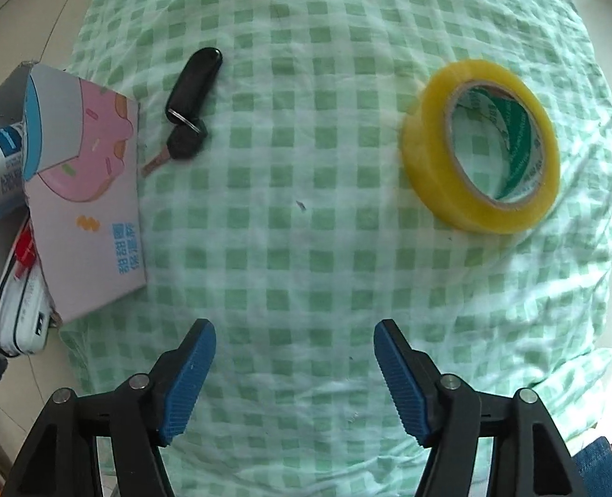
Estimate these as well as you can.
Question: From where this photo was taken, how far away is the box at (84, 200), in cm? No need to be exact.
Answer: 14cm

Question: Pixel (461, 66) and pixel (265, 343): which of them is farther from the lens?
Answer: pixel (265, 343)

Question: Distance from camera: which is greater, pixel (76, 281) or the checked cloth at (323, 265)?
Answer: the checked cloth at (323, 265)

